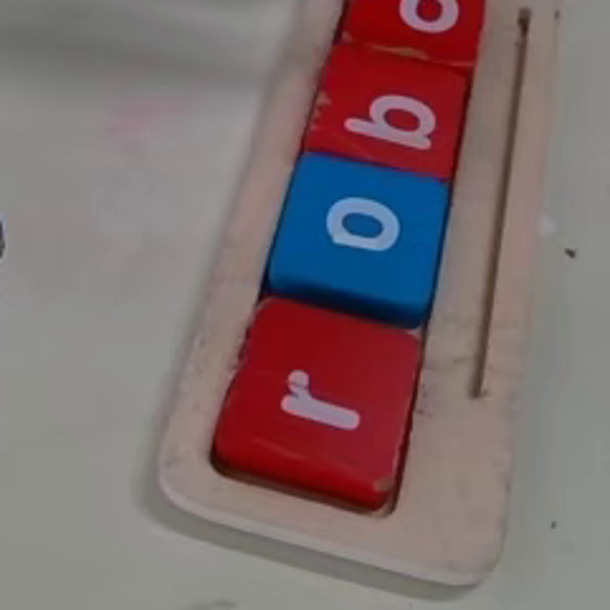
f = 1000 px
Query: Please state which is smaller in reality, the blue block at (360,229) or the wooden tray at (439,532).
Result: The blue block.
Query: how far and which way, in camera directions (left/right, up/down, forward/back), is the blue block at (360,229) from the wooden tray at (439,532)?
Result: 0.9 cm left; 4.6 cm up; 2.9 cm forward.
